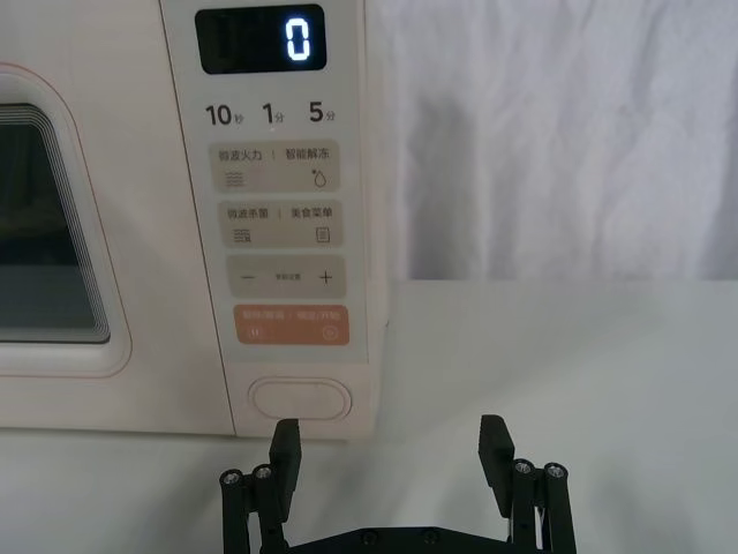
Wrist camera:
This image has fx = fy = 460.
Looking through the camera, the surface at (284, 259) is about 22 centimeters away.
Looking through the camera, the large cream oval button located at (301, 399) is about 25 centimeters away.
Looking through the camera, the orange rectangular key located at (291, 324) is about 23 centimeters away.
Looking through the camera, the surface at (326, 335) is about 23 centimeters away.
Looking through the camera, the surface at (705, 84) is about 48 centimeters away.
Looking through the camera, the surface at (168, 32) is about 18 centimeters away.
